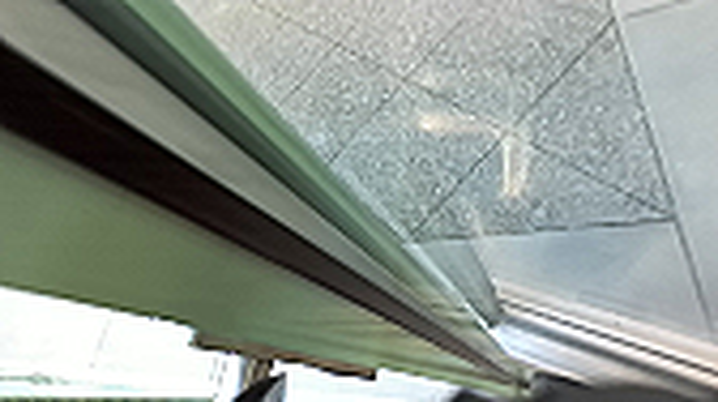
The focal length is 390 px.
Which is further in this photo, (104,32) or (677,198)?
(677,198)

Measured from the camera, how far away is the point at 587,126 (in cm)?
101.6

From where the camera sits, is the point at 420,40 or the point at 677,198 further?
the point at 420,40

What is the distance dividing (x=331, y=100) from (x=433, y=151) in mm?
436

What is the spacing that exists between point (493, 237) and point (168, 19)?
108.8 centimetres

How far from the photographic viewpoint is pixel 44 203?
0.122 m

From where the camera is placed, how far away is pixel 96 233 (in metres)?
0.141

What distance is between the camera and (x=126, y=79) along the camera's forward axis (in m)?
0.132

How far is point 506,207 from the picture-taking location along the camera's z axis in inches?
42.91

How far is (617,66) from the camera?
3.280 feet

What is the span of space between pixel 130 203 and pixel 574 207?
108.5 cm

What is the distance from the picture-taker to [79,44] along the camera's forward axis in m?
0.119

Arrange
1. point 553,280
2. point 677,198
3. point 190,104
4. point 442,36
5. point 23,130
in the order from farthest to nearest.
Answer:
point 442,36
point 553,280
point 677,198
point 190,104
point 23,130

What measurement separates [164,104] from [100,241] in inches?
2.21

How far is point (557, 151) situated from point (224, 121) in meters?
1.058

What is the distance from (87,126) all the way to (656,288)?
1122 mm

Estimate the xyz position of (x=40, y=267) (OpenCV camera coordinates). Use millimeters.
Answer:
(-107, 22, 130)

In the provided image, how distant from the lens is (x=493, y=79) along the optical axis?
1140 millimetres

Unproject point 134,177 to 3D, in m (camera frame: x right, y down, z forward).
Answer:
(-0.077, -0.008, 0.133)

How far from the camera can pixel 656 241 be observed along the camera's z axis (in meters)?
0.911

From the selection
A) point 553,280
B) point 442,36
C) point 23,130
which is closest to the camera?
point 23,130

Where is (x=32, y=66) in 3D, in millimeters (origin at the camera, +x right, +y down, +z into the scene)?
(-87, -36, 103)

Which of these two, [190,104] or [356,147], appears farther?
[356,147]
